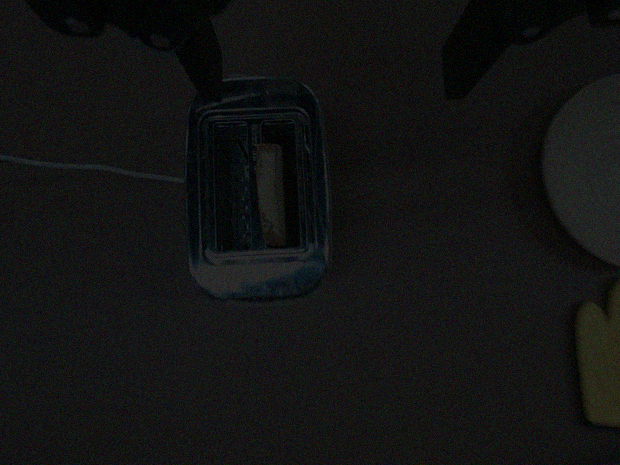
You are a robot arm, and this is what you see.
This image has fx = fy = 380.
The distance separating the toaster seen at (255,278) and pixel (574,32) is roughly 26.4 inches.
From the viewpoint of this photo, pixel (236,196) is 19.5 inches away.
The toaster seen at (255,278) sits 15.3 inches from the camera.
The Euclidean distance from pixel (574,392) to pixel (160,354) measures 24.6 inches.
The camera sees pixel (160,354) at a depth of 21.8 inches.
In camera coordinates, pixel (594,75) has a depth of 24.2 inches.
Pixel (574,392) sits 22.1 inches from the camera.
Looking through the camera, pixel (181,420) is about 21.5 inches away.
